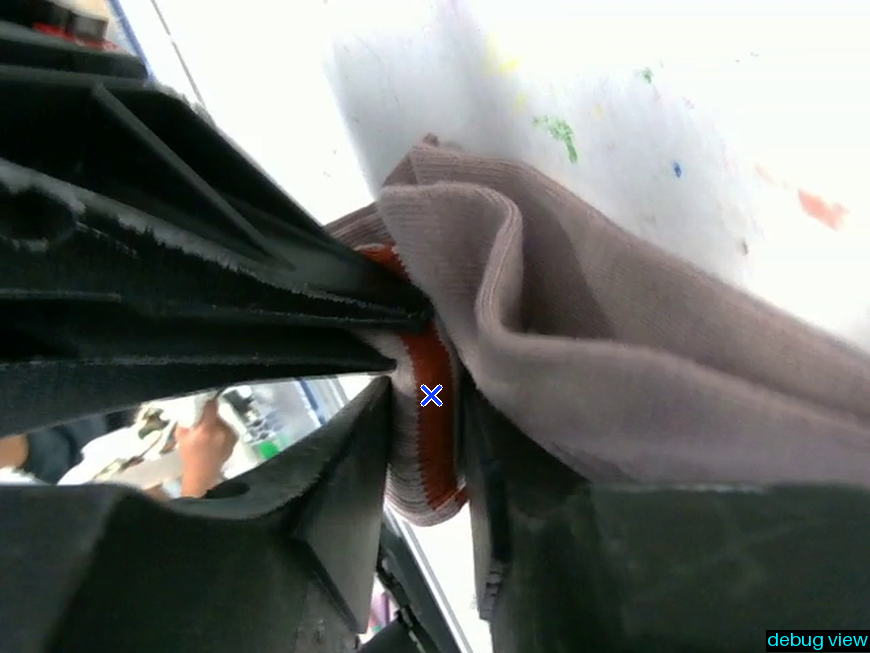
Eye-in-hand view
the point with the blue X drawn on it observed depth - 0.127 metres
